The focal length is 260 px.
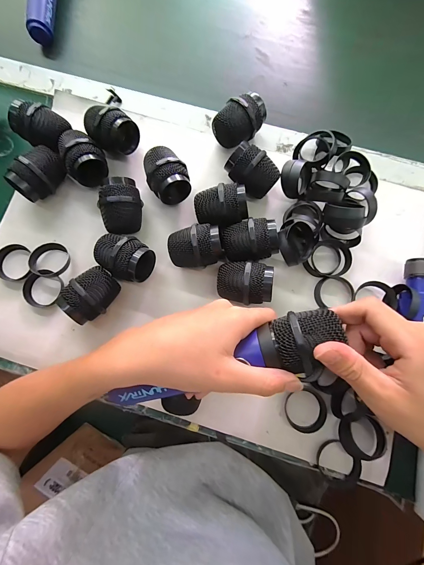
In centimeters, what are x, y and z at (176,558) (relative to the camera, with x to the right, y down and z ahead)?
(-3.6, 28.3, 27.1)

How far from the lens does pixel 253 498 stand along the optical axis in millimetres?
358

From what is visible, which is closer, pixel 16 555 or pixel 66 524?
pixel 16 555

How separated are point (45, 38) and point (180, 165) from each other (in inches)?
12.22

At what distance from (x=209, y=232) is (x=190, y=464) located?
0.297 m

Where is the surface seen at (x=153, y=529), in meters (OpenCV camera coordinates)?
(-0.064, 0.268, 0.287)

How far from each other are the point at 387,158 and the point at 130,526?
1.717 ft

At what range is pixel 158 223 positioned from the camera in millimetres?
328

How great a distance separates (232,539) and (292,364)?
0.827ft

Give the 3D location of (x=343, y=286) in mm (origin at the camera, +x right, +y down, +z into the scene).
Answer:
(153, 5, 306)

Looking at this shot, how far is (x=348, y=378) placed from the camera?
0.181 metres

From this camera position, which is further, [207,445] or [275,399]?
[207,445]

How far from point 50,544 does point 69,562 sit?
0.034m

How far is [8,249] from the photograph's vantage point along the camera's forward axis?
12.64 inches

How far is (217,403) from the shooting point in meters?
0.294

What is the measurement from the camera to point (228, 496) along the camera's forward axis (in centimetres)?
35.7

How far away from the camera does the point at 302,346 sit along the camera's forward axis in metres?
0.190

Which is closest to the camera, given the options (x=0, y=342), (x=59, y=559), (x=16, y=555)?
(x=16, y=555)

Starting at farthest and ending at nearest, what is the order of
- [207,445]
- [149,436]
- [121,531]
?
[149,436], [207,445], [121,531]

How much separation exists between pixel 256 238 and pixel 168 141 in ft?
0.602

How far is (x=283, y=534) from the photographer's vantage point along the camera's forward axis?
1.113ft

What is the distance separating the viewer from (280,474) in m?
0.424
